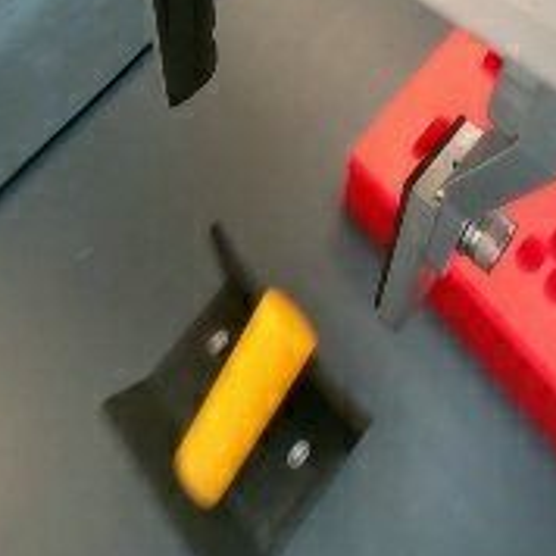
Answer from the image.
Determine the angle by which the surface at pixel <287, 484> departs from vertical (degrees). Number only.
89
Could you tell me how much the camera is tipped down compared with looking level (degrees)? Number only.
70
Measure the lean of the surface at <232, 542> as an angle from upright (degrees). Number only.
40
